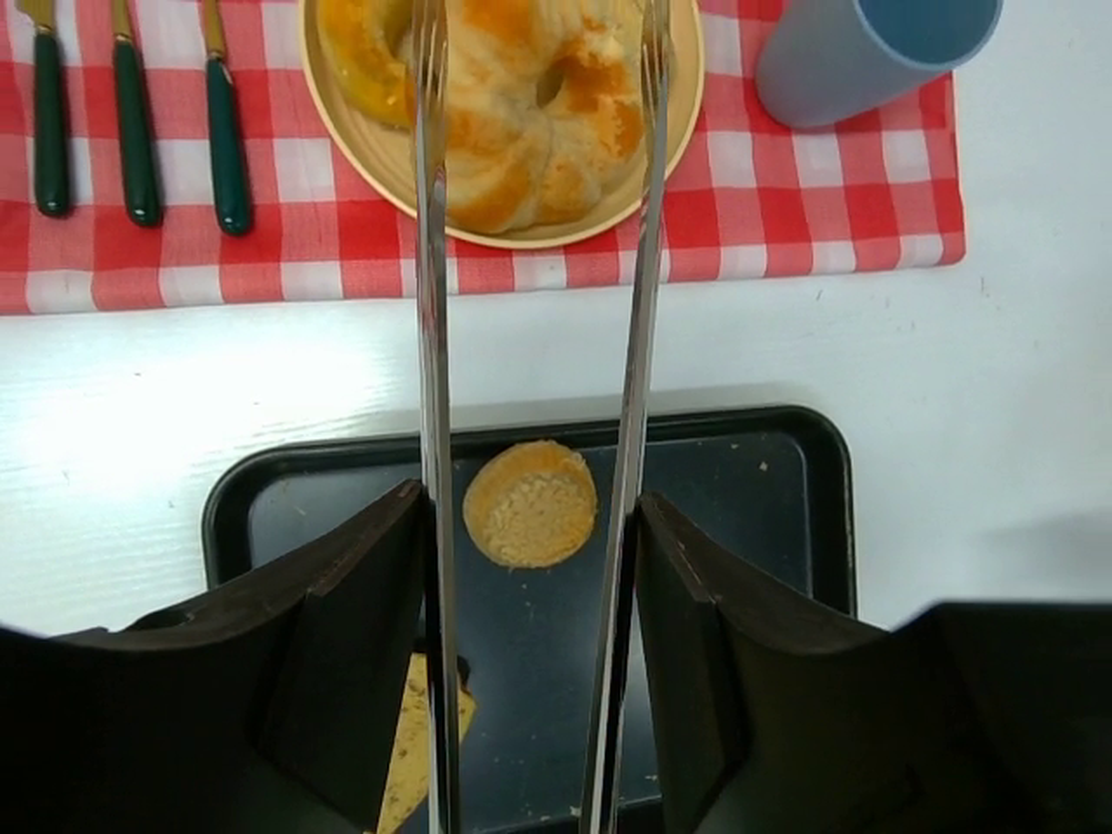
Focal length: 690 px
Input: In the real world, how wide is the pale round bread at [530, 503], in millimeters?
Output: 65 mm
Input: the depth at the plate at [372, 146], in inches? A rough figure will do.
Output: 13 in
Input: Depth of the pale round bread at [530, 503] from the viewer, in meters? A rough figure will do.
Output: 0.33 m
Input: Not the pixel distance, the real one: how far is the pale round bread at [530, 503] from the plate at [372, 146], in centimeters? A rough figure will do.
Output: 19 cm
